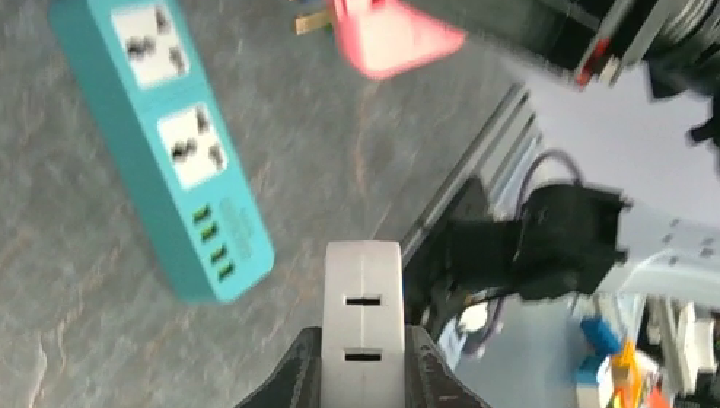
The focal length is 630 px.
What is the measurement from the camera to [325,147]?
44.9 centimetres

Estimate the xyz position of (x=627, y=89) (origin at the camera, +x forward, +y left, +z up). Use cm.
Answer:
(73.0, -30.7, 13.0)

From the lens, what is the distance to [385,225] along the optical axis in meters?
0.50

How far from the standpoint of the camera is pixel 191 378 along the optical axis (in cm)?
33.0

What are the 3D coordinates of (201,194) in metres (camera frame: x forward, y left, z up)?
(0.312, 0.078, 0.004)

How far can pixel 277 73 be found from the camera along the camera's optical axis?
417 mm

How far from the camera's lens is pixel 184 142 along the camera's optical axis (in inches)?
12.16

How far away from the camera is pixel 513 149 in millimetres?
733

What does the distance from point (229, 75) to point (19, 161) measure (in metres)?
0.14

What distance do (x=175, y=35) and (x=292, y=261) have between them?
15.7 cm

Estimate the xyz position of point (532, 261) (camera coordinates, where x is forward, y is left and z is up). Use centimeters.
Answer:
(49.2, -13.6, -4.6)

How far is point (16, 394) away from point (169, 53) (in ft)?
0.55

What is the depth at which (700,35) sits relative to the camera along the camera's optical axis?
0.931 ft

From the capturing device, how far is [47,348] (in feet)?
0.89

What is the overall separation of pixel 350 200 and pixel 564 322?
48.5 cm

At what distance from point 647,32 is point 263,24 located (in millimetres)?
239

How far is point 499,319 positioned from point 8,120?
0.50 metres

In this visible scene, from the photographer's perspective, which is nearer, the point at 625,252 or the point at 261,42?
the point at 261,42

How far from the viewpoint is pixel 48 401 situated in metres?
0.27

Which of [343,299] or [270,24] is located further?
[270,24]

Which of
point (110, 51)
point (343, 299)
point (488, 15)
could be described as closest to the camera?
point (343, 299)

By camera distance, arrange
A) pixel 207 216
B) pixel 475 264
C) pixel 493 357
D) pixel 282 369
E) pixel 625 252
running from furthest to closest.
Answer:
pixel 493 357 → pixel 475 264 → pixel 625 252 → pixel 207 216 → pixel 282 369

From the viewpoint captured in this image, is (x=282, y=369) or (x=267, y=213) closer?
(x=282, y=369)
